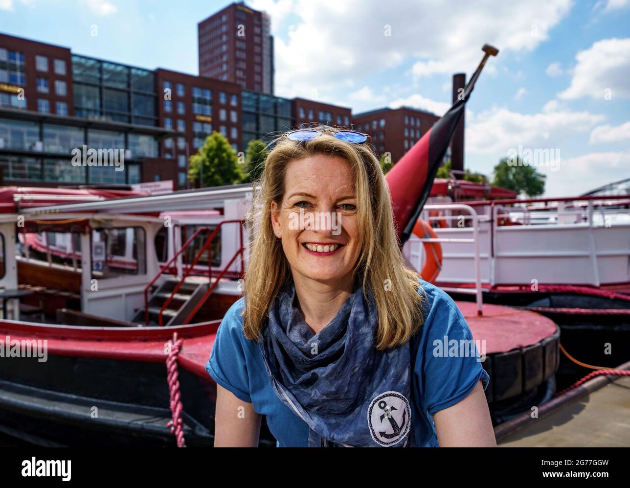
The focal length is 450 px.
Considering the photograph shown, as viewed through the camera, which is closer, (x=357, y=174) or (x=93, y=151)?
(x=357, y=174)

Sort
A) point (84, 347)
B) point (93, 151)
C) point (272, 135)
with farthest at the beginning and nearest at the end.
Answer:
1. point (93, 151)
2. point (84, 347)
3. point (272, 135)

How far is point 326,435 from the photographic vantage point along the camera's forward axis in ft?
4.35

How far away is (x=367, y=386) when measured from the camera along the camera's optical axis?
1333mm

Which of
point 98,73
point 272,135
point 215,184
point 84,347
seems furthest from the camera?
point 98,73

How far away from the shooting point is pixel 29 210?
594 cm

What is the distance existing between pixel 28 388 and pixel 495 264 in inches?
285

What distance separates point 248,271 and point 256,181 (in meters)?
0.39

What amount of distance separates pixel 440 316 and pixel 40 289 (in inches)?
327

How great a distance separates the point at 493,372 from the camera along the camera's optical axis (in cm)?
388

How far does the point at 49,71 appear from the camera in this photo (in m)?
47.7

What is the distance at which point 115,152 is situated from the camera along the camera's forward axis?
240 inches

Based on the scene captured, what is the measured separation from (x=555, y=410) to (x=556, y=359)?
0.65 meters

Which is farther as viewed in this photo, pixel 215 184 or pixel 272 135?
pixel 215 184

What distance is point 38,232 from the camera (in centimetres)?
698

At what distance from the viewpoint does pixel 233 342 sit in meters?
1.49

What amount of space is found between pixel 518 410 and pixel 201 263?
7713 millimetres

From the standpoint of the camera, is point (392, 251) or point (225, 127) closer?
point (392, 251)

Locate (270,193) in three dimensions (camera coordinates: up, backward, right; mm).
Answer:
(175, -1545, -155)

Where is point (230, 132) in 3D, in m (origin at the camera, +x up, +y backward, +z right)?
(16.47, -66.09, -12.58)

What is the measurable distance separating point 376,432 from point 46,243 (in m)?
9.74

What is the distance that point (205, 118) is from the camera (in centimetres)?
6256

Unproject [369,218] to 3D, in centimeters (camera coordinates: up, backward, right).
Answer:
(8, -136, 16)
